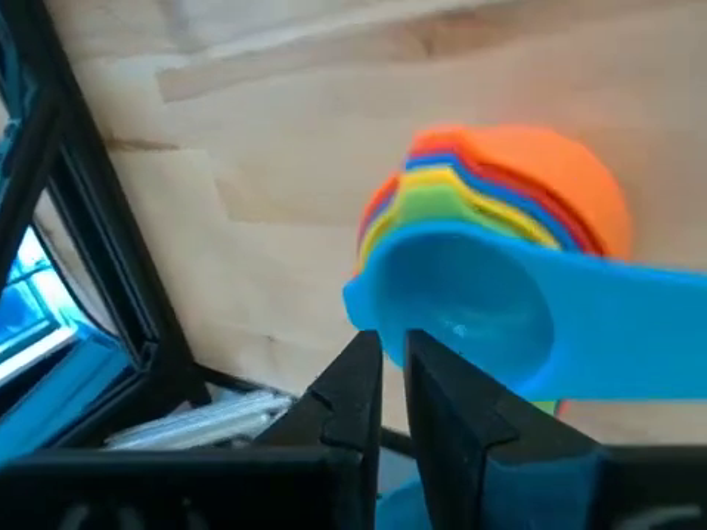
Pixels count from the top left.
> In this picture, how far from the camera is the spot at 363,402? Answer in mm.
The distance from the camera to the spot at 363,402 is 70 millimetres.
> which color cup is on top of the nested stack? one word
Blue
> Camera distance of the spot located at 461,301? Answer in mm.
Along the camera's viewing axis, the spot located at 461,301 is 156 millimetres out.
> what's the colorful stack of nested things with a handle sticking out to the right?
measuring cups
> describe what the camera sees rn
A stack of colorful nested measuring cups sits on a light wood surface in front of black gripper fingers, with a black frame at the left.
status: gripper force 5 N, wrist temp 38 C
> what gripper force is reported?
5 N
